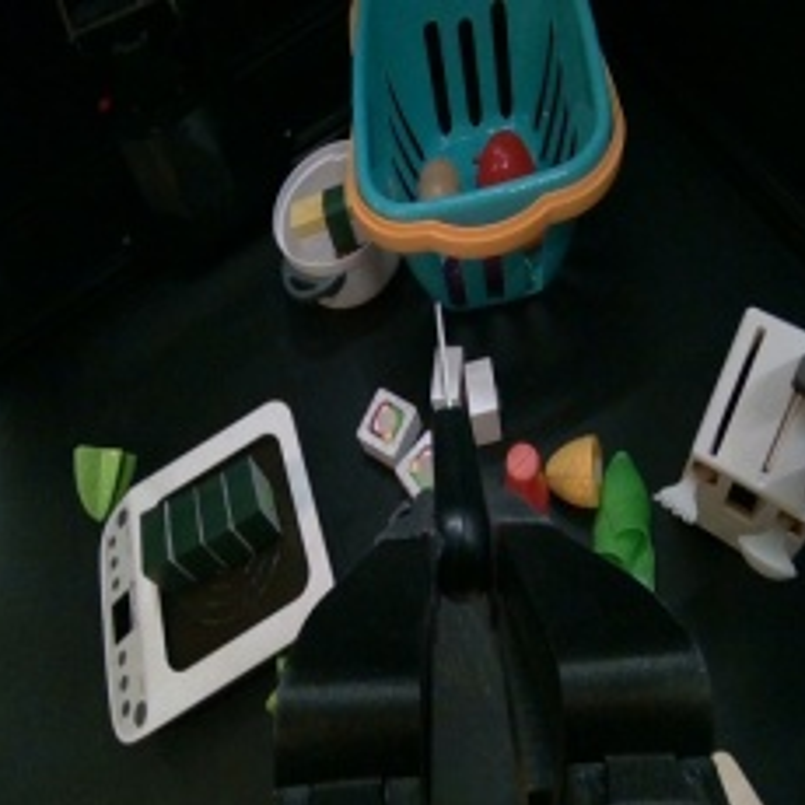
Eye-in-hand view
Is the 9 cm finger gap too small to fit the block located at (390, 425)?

no

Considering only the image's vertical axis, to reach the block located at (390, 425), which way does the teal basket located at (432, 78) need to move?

down

